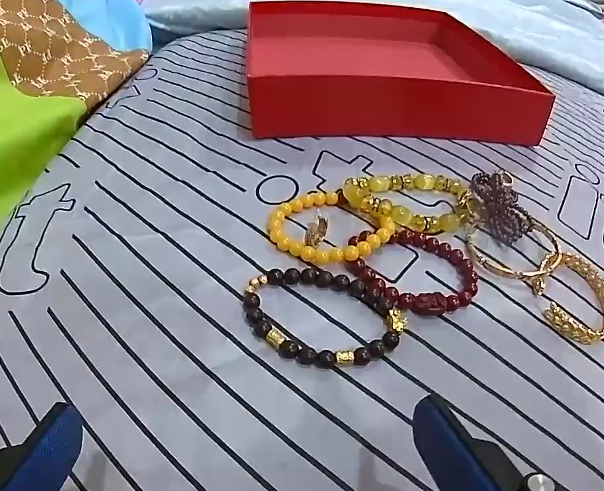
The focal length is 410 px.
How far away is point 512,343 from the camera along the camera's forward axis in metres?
0.177

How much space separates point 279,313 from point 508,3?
0.786m

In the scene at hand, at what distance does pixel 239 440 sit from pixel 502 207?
197 mm

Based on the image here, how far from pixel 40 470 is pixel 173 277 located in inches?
5.04

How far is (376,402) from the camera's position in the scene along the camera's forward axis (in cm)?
15.7

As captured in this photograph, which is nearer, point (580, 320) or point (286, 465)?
point (286, 465)

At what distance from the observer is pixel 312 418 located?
0.151m

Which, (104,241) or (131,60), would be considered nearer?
(104,241)

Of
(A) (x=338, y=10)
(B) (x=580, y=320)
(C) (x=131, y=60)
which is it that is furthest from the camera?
(A) (x=338, y=10)

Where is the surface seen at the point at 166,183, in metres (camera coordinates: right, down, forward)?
(-0.084, -0.040, 0.246)

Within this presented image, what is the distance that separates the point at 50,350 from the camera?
0.533 ft

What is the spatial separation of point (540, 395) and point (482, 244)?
0.304 feet

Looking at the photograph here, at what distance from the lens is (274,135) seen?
11.01 inches

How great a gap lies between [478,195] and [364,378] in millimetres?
143

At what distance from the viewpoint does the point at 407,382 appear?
0.536ft

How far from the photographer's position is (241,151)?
27.1cm

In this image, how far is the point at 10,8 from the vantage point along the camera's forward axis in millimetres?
273

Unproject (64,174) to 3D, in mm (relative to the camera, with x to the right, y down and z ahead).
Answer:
(-167, -55, 253)

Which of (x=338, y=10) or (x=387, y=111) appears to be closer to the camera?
(x=387, y=111)

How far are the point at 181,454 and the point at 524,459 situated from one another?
143 mm

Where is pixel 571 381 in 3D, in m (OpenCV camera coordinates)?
(0.137, 0.062, 0.162)

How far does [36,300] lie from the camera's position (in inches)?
7.12

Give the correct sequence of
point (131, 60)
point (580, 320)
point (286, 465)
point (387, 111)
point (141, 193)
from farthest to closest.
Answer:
point (131, 60)
point (387, 111)
point (141, 193)
point (580, 320)
point (286, 465)
